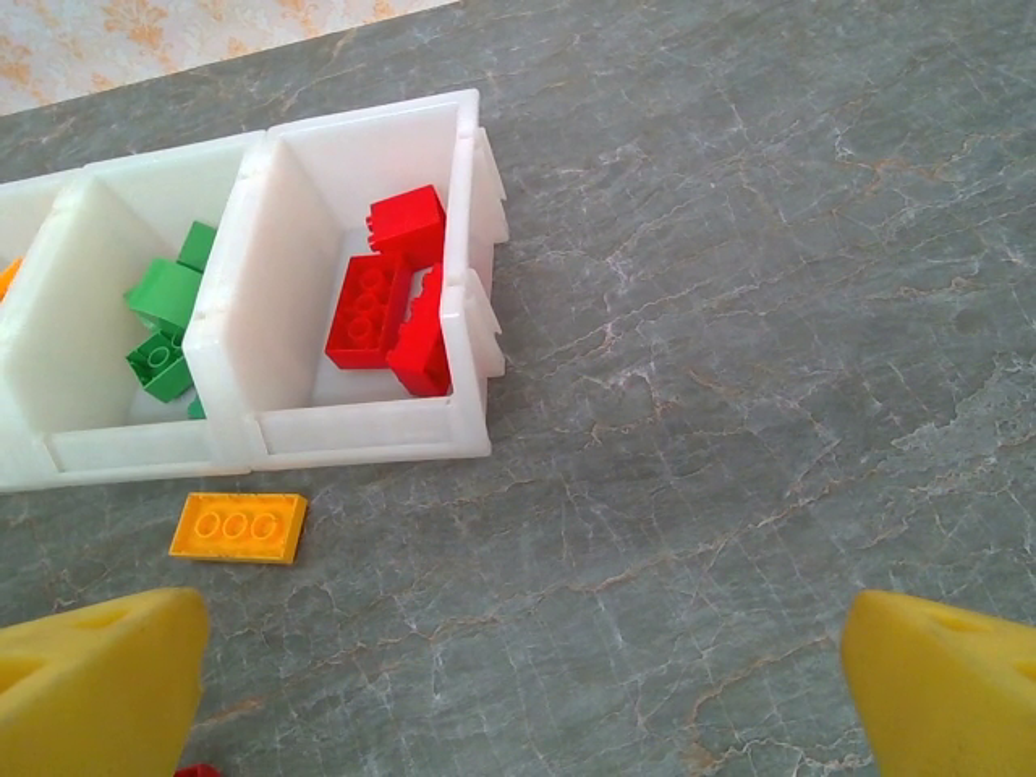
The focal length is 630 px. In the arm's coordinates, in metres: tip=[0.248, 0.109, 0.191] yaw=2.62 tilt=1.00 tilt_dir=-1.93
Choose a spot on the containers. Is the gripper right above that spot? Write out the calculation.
Containers: at (365, 428)
Where the gripper would land: (644, 698)
Error right in the image ≈ -0.107 m
Error up in the image ≈ 0.107 m
Image right, in the arm's axes = (cos(yaw), sin(yaw)) = (cos(2.62), sin(2.62)) = (-0.867, 0.498)
Image up, in the arm's axes = (-sin(yaw), cos(yaw)) = (-0.498, -0.867)
Move = error right · image right + error up · image up = -0.107 · (-0.867, 0.498) + 0.107 · (-0.498, -0.867) = (0.039, -0.146) m
Goal = tip + move = (0.248, 0.109) + (0.039, -0.146) = (0.287, -0.037) m
Length of the move = √(0.039² + (-0.146)²) = 0.151 m
Lined up (within 0.02 m)? 0.151 ≥ 0.02, so no
